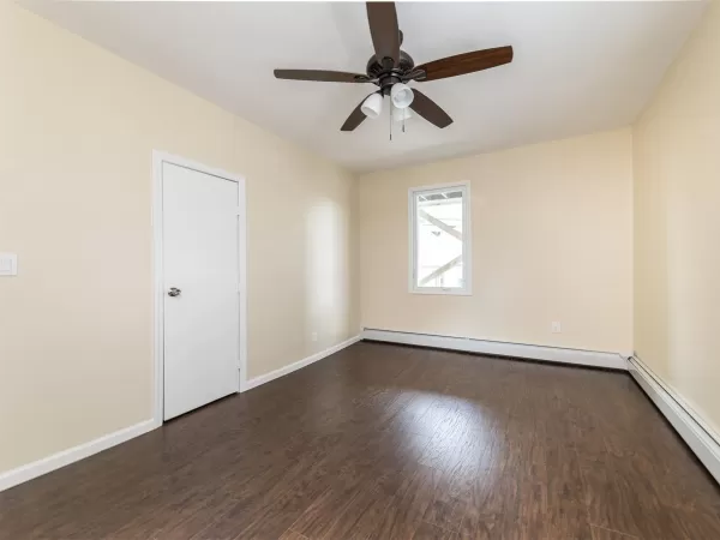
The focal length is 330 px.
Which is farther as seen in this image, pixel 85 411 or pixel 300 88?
pixel 300 88

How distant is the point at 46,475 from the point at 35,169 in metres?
1.73

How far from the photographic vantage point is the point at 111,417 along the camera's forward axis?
226 cm

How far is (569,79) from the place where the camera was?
2420 millimetres

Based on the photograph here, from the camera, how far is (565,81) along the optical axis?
95.9 inches

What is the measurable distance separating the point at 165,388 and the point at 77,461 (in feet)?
1.97

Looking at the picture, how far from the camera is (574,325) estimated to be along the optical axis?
11.9 ft

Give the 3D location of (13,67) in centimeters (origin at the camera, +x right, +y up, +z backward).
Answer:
(-187, 110, -189)

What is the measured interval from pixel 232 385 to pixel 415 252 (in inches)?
116

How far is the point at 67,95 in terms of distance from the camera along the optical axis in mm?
2084

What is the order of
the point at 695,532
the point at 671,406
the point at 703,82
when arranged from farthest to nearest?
the point at 671,406
the point at 703,82
the point at 695,532

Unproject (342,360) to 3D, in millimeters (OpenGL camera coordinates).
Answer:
(-197, -1138, -4117)

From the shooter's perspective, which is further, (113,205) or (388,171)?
(388,171)

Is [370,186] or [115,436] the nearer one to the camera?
[115,436]

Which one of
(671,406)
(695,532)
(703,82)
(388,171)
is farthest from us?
(388,171)

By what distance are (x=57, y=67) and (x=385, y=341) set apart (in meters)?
4.31

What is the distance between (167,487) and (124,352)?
3.27 feet

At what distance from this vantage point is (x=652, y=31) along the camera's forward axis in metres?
1.89

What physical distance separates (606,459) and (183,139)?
370cm

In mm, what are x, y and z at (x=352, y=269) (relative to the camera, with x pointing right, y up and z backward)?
(-93, 10, -4960)

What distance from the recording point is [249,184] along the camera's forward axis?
3250 mm

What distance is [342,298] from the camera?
186 inches

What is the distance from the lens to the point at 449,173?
14.5ft
